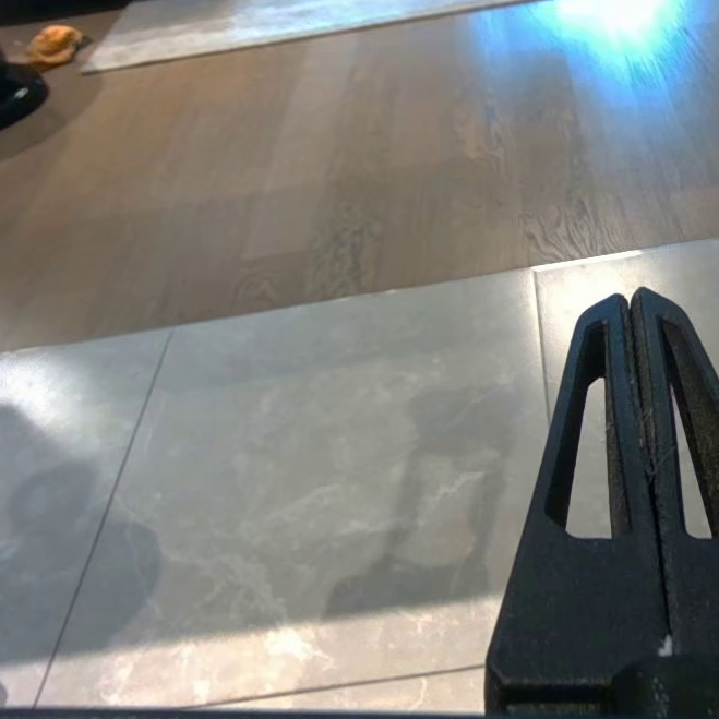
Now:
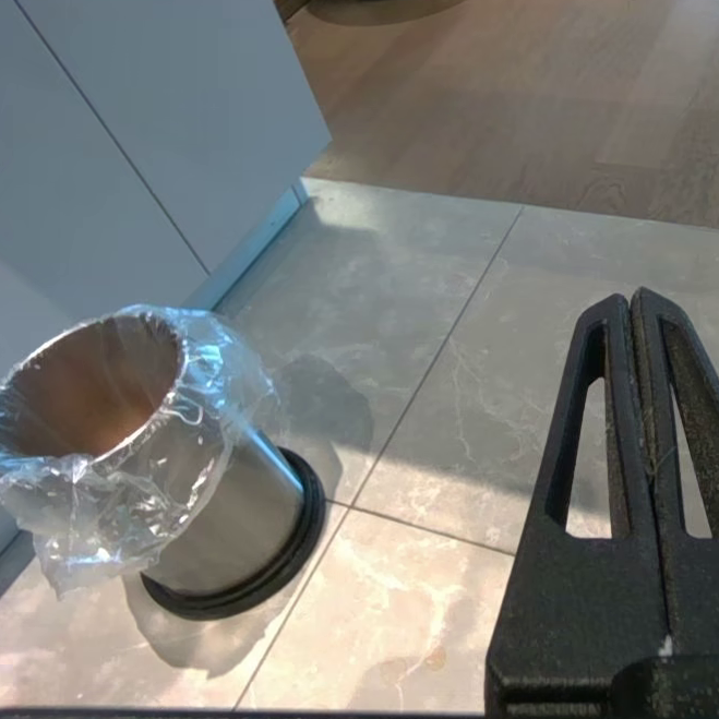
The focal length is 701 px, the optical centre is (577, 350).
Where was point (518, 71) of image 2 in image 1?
[142, 186]
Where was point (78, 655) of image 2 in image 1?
out of view
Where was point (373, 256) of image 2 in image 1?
[5, 434]
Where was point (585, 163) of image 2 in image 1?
[230, 264]
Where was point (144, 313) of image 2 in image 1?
out of view
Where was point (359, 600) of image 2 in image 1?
out of view
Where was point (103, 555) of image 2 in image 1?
out of view
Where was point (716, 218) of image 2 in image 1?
[371, 282]
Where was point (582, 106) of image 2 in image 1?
[217, 206]
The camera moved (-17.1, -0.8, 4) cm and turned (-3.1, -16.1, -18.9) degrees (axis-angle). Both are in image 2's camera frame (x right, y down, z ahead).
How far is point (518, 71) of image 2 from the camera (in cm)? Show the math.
In image 1: (142, 186)
Lens distortion: too large to triangulate
Depth ≈ 144.7 cm
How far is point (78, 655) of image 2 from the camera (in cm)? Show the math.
In image 1: out of view, so can't triangulate
Depth ≈ 78.0 cm
